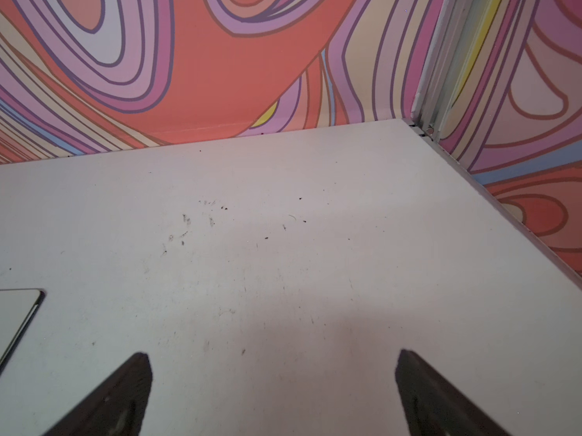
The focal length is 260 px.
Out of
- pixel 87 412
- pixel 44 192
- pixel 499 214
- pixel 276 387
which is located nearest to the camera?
pixel 87 412

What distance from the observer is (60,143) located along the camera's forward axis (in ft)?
1.222

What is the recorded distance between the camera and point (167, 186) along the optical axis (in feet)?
0.990

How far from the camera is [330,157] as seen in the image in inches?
13.10

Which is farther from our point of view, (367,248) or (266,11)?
(266,11)

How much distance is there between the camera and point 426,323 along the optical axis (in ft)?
0.606

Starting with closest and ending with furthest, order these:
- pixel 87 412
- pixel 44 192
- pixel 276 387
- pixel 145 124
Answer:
pixel 87 412 < pixel 276 387 < pixel 44 192 < pixel 145 124

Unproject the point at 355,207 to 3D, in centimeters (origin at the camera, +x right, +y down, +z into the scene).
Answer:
(6.2, -0.9, 26.7)

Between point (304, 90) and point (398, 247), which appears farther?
point (304, 90)

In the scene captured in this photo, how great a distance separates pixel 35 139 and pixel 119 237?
276mm

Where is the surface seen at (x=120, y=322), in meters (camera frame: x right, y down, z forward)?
(-0.126, 0.072, 0.185)

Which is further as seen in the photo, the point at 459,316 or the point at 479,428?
the point at 459,316

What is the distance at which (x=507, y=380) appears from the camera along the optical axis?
162mm

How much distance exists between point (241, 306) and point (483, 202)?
24.9cm

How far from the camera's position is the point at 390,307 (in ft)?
0.633

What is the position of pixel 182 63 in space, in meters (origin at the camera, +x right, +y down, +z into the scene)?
(-0.143, -0.190, 0.334)

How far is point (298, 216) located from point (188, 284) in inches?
4.55

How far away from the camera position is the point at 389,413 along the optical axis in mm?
150

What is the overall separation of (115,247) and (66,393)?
0.379ft

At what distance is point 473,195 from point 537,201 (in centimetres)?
6.6

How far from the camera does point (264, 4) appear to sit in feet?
1.016

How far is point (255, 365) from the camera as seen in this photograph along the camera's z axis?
16.6cm

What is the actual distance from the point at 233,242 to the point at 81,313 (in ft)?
0.413
